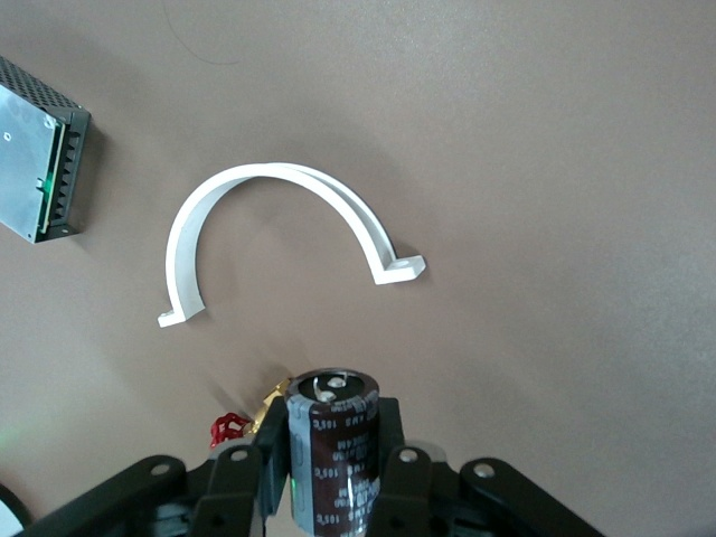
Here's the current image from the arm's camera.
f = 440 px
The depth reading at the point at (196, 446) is 37.9 centimetres.
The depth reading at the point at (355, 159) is 26.6 centimetres.
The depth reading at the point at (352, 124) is 26.1 centimetres.
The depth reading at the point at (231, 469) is 11.1 centimetres.
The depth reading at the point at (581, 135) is 22.8 centimetres.
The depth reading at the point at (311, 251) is 29.3 centimetres.
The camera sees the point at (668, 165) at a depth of 22.0 centimetres.
